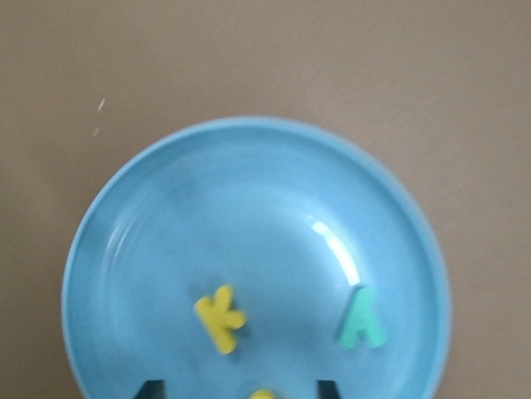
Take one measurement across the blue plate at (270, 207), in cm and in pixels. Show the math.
Physical size ≈ 19.9 cm
Edge pixels: (86, 396), (422, 214)
Size in the image = sqrt((422 - 86)^2 + (396 - 214)^2) = 382 px
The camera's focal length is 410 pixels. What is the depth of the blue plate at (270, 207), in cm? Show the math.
Depth = focal length * physical size / size in the image = 410 * 19.9 / 382 = 21.4 cm
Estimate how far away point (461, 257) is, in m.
0.23
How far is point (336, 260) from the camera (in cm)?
22.5
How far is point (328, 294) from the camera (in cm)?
22.7
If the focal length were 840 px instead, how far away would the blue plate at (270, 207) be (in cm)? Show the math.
Depth = focal length * physical size / size in the image = 840 * 19.9 / 382 = 43.8 cm
